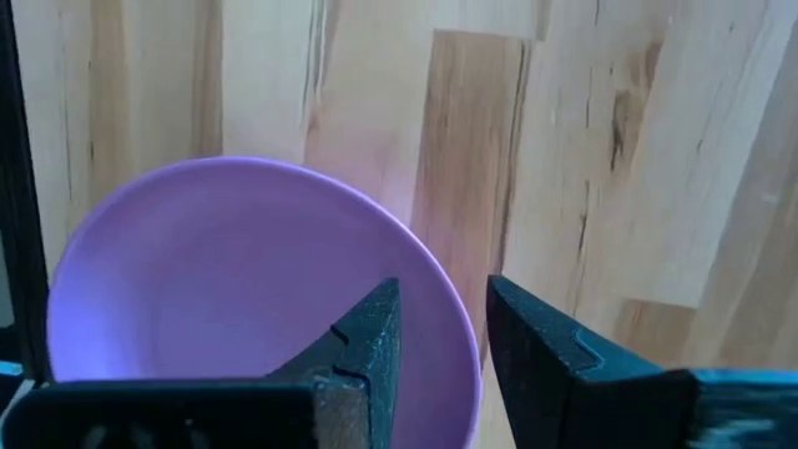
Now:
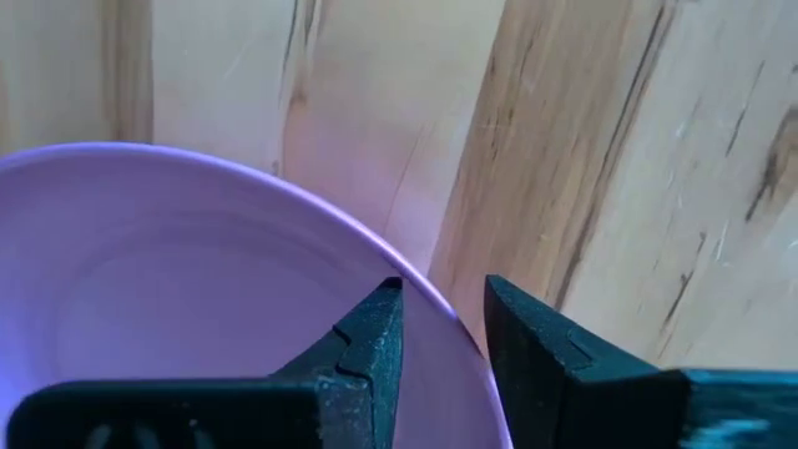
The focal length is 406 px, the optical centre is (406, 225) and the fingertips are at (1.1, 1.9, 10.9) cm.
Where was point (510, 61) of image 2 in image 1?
[439, 91]
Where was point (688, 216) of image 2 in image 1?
[574, 171]
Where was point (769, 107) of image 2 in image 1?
[604, 95]
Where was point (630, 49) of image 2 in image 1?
[510, 73]
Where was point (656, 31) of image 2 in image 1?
[523, 61]
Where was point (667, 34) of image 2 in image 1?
[530, 62]
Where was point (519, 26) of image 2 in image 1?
[441, 70]
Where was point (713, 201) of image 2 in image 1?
[587, 159]
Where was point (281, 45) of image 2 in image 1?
[300, 90]
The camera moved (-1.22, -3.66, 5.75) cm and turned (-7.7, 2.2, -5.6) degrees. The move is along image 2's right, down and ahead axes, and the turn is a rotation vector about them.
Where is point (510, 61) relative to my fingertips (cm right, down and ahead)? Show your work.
Match in image 1: (439, 91)
Lens distortion: small
Without the rotation = (439, 91) rotated by (7.7, -2.2, 5.6) degrees = (441, 31)
Disparity in x = 441 - 510 = -69 px
Pixels from centre = 441 - 406 = 35 px
Depth = (focal length * move right - pixels from centre * move ahead) / disparity = (406 * (-1.22) - 35 * 5.75) / (-69) = (-495.32 - 201.25) / (-69) = -696.57 / (-69) = 10.1 cm
Right of the camera = (x - centre x) * depth / focal length = (510 - 406) * 10.1 / 406 = 2.6 cm
Down from the camera = (y - centre y) * depth / focal length = (61 - 225) * 10.1 / 406 = -4.1 cm
From the fingertips = (right, down, depth) - fingertips = (2.6, -4.1, 10.1) - (1.1, 1.9, 10.9) = (1.5, -6.0, -0.8) cm
Would the fingertips close on that exact spot? no
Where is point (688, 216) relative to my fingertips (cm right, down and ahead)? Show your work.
Match in image 1: (574, 171)
Lens distortion: small
Without the rotation = (574, 171) rotated by (7.7, -2.2, 5.6) degrees = (567, 132)
Disparity in x = 567 - 688 = -121 px
Pixels from centre = 567 - 406 = 161 px
Depth = (focal length * move right - pixels from centre * move ahead) / disparity = (406 * (-1.22) - 161 * 5.75) / (-121) = (-495.32 - 925.75) / (-121) = -1421.07 / (-121) = 11.7 cm
Right of the camera = (x - centre x) * depth / focal length = (688 - 406) * 11.7 / 406 = 8.1 cm
Down from the camera = (y - centre y) * depth / focal length = (216 - 225) * 11.7 / 406 = -0.3 cm
From the fingertips = (right, down, depth) - fingertips = (8.1, -0.3, 11.7) - (1.1, 1.9, 10.9) = (7.0, -2.2, 0.8) cm
Would the fingertips close on that exact spot? no
